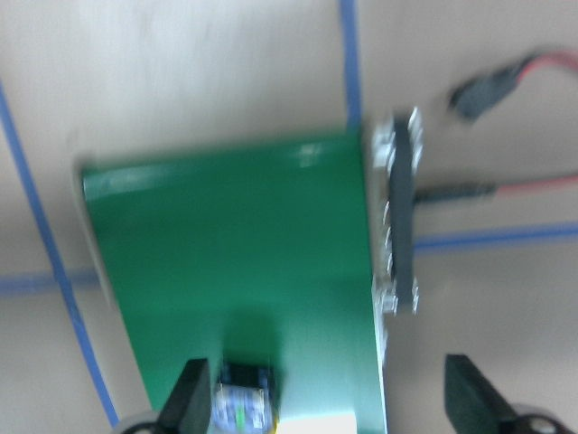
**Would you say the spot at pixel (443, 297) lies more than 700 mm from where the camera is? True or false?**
False

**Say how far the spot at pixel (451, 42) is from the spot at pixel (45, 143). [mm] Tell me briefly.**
Best guess: 274 mm.

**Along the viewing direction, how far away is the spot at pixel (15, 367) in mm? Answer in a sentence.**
It's roughly 374 mm from the lens.

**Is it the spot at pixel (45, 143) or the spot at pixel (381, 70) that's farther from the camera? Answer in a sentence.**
The farther one is the spot at pixel (45, 143).

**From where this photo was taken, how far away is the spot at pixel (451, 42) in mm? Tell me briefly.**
About 242 mm from the camera.

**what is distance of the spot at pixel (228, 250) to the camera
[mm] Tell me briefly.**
About 228 mm from the camera.

